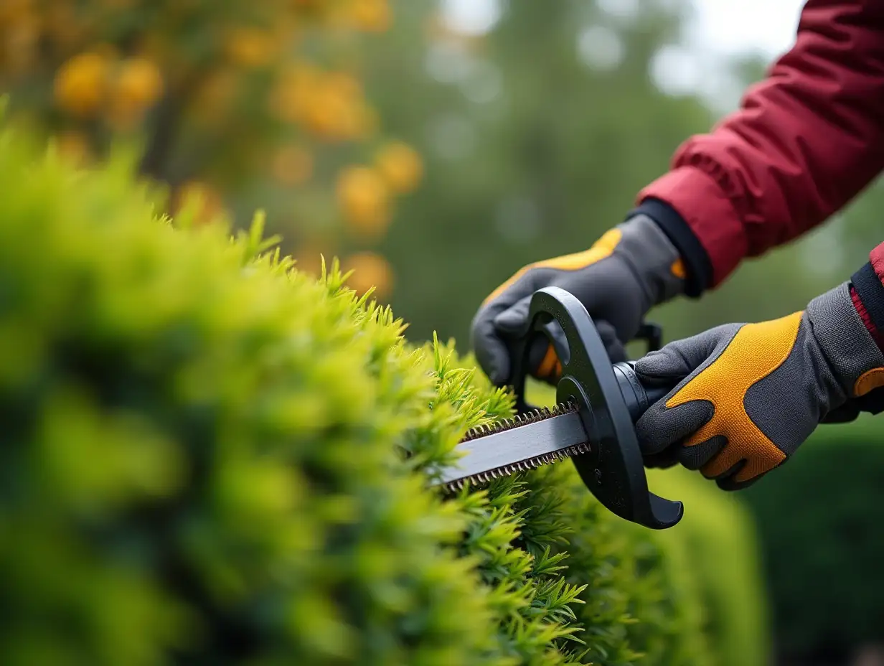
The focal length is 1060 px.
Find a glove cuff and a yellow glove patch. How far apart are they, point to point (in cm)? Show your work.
Glove cuff: at (681, 243), depth ≈ 87.4 cm
Yellow glove patch: at (731, 395), depth ≈ 68.1 cm
Difference in the image plane ≈ 11.4 cm
Depth difference = 87.4 - 68.1 = 19.3 cm
Distance = sqrt(difference in the image plane^2 + depth difference^2) = sqrt(11.4^2 + 19.3^2) = 22.4 cm
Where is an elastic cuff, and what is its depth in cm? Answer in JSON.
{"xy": [704, 217], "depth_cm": 87.1}
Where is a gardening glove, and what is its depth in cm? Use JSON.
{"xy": [595, 284], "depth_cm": 82.0}
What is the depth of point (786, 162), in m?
0.882
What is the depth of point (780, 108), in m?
0.904
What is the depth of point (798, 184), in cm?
88.6
